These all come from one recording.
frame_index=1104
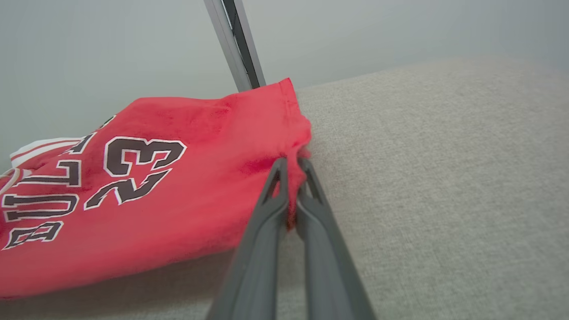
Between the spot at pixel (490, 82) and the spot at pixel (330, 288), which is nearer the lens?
spot at pixel (330, 288)
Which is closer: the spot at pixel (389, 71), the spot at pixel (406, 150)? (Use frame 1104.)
spot at pixel (406, 150)
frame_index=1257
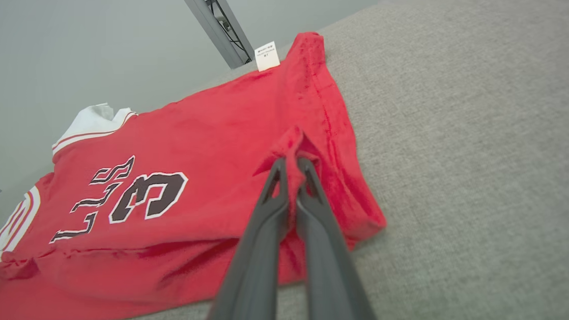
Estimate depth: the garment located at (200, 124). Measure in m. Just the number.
0.252
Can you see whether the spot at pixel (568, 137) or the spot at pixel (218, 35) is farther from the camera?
spot at pixel (218, 35)
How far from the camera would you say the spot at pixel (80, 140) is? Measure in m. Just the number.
0.325
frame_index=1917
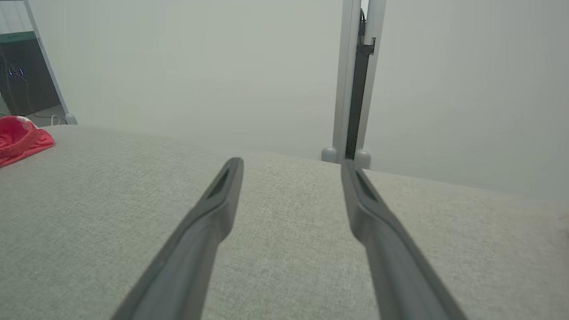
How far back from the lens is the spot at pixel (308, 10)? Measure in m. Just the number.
0.514
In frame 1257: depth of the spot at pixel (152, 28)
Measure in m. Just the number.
0.565
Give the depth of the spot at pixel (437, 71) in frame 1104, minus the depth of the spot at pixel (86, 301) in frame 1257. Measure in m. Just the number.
0.131
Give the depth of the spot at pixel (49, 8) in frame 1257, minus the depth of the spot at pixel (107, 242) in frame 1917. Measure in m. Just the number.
0.306
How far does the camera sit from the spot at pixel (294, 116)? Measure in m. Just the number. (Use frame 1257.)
0.188
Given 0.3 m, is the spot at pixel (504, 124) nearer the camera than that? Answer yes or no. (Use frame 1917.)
no
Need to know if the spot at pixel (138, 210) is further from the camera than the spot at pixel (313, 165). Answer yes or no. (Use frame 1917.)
no
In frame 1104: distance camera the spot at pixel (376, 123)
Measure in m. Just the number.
0.233
